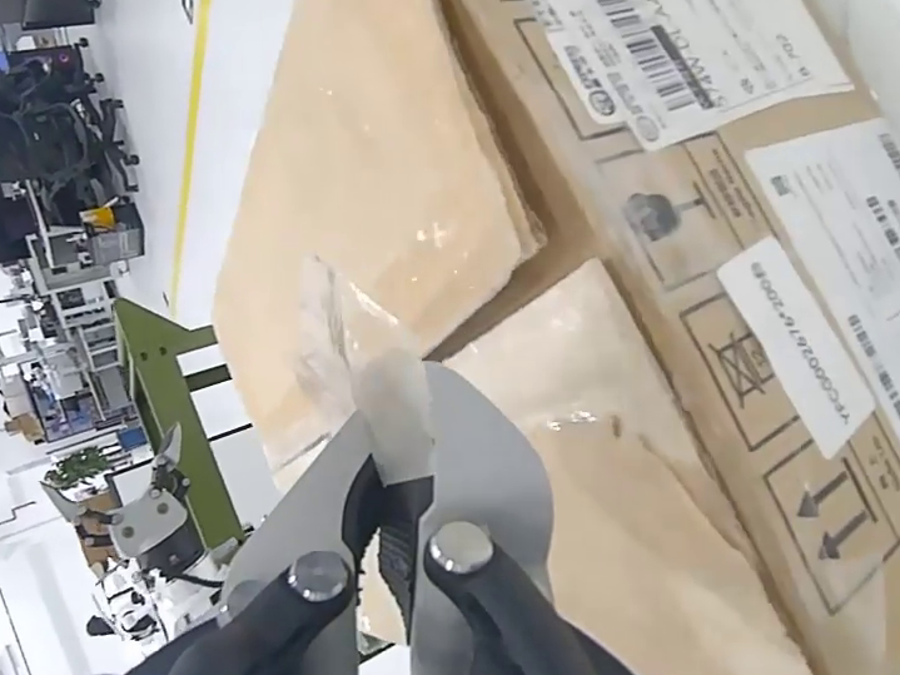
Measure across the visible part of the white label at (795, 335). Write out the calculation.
Real size ≈ 5.3 cm
Opposite edges: (745, 251), (852, 432)
Size in the image = sqrt((852 - 745)^2 + (432 - 251)^2) = 210 px
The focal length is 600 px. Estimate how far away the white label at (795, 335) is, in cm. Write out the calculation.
Distance from the camera = focal length * real size / size in the image = 600 * 5.3 / 210 = 15.1 cm
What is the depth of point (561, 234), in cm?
13.6
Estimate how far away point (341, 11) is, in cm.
16.3
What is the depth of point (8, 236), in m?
3.936
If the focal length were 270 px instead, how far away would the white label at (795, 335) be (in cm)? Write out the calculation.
Distance from the camera = focal length * real size / size in the image = 270 * 5.3 / 210 = 6.8 cm
